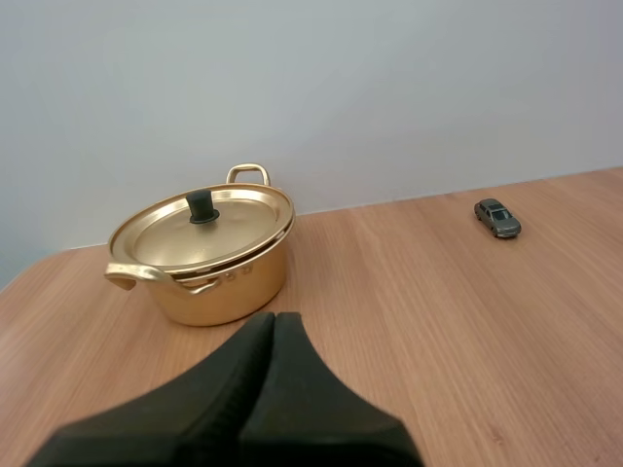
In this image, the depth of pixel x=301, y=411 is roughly 60 millimetres.
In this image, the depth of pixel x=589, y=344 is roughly 267 millimetres.
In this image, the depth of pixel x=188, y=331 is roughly 336 millimetres.
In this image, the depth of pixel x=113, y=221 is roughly 489 millimetres.
